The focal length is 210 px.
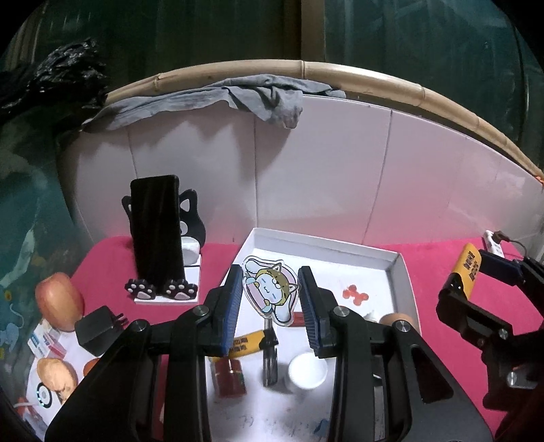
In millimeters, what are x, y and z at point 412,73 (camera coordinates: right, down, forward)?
(372, -385, 341)

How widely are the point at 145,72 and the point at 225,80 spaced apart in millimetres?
314

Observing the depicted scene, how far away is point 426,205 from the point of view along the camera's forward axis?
320 millimetres

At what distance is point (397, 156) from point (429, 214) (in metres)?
0.159

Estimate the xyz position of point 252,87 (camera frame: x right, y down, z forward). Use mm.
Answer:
(-21, -174, 228)

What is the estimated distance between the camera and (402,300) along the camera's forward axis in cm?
24.4

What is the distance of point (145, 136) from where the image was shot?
0.820 ft

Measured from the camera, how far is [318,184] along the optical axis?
302 millimetres

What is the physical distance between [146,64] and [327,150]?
468mm

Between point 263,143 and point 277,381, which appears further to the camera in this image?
point 263,143

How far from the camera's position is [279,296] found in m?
0.110

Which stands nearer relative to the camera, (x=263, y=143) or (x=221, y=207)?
(x=263, y=143)

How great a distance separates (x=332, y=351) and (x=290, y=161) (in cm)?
25.5

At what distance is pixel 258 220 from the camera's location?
33.6 cm

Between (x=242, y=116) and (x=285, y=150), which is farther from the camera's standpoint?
(x=285, y=150)

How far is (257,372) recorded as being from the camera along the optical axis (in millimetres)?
187

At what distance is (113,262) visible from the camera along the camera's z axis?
29.7 cm

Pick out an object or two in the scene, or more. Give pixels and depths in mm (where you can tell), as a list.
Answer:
- apple (60, 301)
- red box (231, 376): 162 mm
- white cap (308, 371): 143 mm
- white tray (401, 272): 271 mm
- cat stand (194, 225): 295 mm
